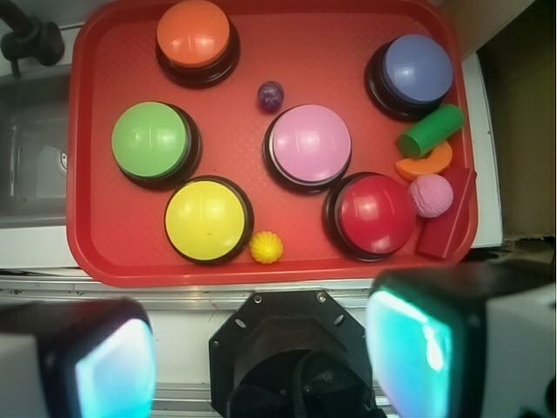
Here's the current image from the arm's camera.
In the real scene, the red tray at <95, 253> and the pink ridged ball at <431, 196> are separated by 32.5 cm, point to point.
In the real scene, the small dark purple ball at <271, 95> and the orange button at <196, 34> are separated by 9.0 cm, point to point.
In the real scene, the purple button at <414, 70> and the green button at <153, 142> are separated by 25.1 cm, point to point.
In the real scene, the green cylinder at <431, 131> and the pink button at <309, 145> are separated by 11.8 cm, point to point.
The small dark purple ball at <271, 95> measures 2.5 cm across.
